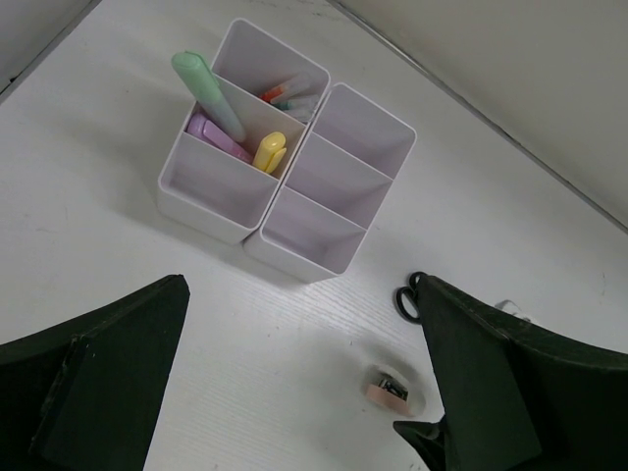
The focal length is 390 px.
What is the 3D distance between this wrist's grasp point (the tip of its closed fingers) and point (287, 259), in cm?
23.3

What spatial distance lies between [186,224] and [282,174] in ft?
0.387

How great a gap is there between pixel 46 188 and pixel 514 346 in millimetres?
402

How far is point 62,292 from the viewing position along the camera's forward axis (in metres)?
0.336

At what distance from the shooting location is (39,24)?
0.394m

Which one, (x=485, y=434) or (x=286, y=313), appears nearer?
(x=485, y=434)

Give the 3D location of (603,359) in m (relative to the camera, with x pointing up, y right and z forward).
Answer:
(-0.021, 0.050, 0.066)

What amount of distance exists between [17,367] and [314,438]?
0.380 meters

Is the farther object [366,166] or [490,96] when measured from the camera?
[490,96]

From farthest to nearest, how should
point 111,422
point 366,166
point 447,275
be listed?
point 447,275, point 366,166, point 111,422

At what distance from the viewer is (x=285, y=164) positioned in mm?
349

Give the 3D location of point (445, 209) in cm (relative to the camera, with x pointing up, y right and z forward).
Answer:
(4.5, 18.3, 54.3)

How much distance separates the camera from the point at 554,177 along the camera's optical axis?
66.8 cm

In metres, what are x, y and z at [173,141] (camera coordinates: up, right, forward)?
(0.106, -0.153, 0.407)

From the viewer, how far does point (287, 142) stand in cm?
36.5

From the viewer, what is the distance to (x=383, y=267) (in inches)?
18.82

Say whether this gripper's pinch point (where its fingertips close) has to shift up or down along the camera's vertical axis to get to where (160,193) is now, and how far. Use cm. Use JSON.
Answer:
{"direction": "up", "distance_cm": 5.7}

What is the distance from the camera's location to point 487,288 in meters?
0.540

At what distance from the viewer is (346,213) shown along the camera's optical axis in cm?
43.5

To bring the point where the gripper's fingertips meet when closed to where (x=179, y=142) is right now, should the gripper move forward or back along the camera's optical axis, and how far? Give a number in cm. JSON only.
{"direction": "forward", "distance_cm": 17.6}

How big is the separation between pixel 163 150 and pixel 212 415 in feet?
0.888

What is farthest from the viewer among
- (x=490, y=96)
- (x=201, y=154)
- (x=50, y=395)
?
(x=490, y=96)

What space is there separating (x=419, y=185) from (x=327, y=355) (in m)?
0.265

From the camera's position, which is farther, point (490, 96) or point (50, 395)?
point (490, 96)

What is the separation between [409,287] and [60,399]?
1.437ft

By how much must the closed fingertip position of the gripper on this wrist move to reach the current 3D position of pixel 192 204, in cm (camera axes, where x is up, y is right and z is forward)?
(4.8, -10.2, 18.2)

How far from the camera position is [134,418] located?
0.107 metres
